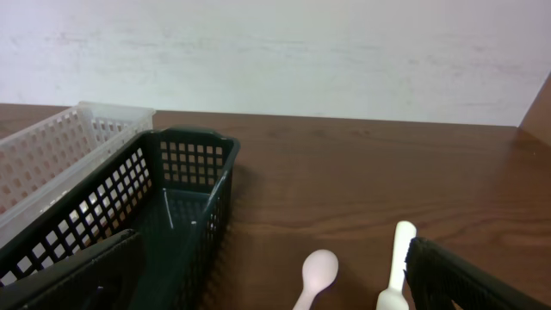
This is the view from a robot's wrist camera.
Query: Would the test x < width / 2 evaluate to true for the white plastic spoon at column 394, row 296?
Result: no
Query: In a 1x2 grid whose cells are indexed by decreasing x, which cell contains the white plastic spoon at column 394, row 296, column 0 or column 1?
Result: column 0
